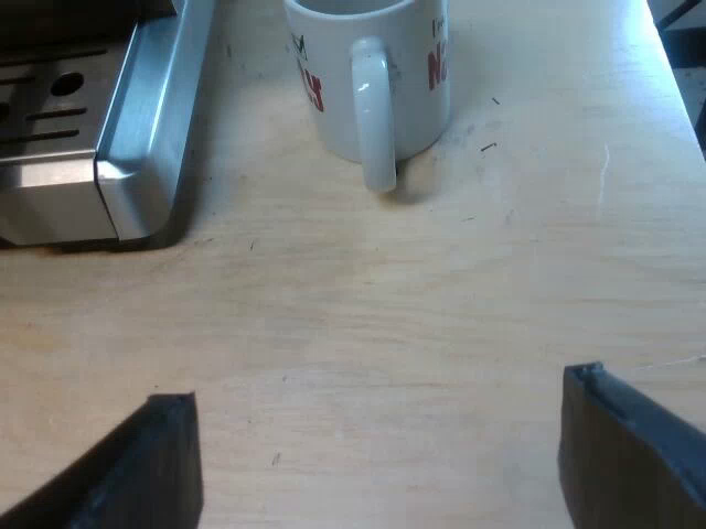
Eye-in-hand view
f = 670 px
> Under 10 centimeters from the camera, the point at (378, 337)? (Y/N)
N
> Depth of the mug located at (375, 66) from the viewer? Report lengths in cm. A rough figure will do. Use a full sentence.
Along the camera's viewing axis, the mug located at (375, 66) is 30 centimeters out.
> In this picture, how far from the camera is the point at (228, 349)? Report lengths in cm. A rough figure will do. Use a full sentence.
From the viewpoint of this photo, the point at (228, 349) is 32 centimeters away.
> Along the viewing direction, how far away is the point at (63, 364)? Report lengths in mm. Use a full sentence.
The camera sees the point at (63, 364) at a depth of 331 millimeters.
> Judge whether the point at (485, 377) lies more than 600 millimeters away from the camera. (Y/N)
N
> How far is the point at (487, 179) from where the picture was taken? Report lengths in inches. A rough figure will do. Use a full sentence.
The camera is separated from the point at (487, 179) by 14 inches.
